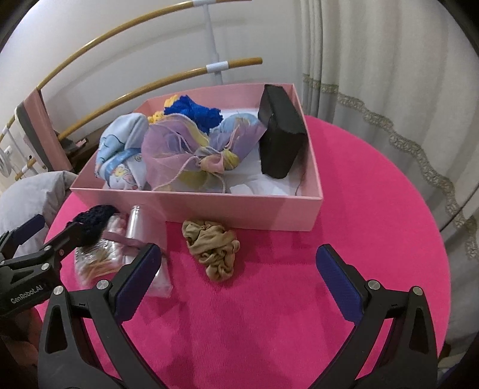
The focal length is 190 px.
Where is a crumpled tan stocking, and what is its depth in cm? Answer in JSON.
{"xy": [213, 248], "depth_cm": 13.6}
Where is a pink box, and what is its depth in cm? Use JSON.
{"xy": [239, 209], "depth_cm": 14.6}
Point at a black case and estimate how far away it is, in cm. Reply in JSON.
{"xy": [281, 135], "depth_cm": 16.8}
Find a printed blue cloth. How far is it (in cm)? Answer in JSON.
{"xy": [120, 144], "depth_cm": 20.0}
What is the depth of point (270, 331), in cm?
11.0
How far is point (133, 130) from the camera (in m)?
0.21
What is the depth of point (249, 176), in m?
0.21
